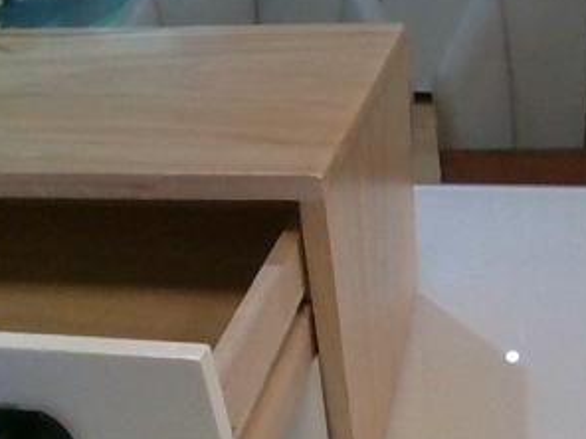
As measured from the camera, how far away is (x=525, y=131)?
3.984 feet

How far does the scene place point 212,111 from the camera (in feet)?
1.378

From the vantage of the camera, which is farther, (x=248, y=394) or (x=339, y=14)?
(x=339, y=14)

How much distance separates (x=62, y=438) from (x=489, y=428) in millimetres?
315

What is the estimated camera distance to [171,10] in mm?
1346

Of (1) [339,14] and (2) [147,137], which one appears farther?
(1) [339,14]

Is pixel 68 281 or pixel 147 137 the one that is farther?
pixel 68 281

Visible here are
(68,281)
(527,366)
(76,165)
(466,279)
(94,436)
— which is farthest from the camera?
(466,279)

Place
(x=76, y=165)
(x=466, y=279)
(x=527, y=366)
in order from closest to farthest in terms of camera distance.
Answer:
(x=76, y=165) → (x=527, y=366) → (x=466, y=279)

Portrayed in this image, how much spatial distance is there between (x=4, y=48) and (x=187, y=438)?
415 mm

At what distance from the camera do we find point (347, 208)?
1.226 feet

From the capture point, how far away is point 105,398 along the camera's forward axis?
0.865 feet

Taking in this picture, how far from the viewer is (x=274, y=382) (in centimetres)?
31.8

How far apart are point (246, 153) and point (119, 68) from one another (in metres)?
0.194

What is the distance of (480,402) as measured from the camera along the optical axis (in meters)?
0.527

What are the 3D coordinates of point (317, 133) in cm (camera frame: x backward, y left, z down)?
(-37.6, -1.2, -3.9)

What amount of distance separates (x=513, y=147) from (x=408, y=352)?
2.355 feet

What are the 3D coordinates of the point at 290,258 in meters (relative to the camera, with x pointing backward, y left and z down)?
(-0.337, 0.001, 0.017)

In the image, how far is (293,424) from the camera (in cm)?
39.8

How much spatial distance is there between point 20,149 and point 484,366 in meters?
0.341

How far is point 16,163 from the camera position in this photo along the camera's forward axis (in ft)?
1.247

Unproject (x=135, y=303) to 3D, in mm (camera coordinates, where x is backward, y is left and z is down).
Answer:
(-424, 80, 44)

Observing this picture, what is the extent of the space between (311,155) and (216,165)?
41 millimetres
